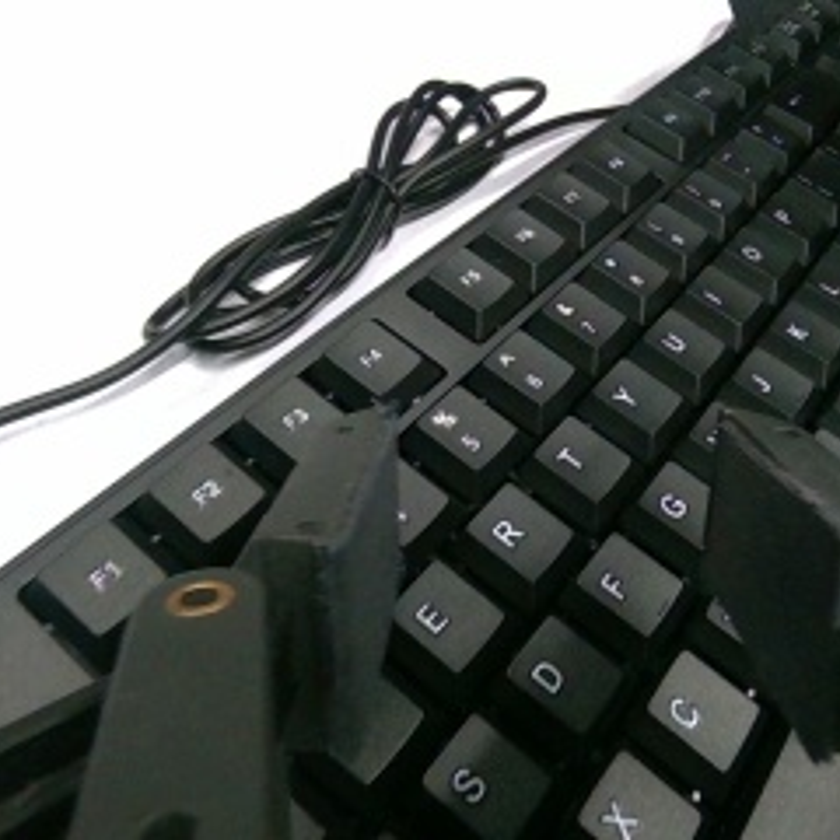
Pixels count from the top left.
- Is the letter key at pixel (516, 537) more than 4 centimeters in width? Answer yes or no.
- no
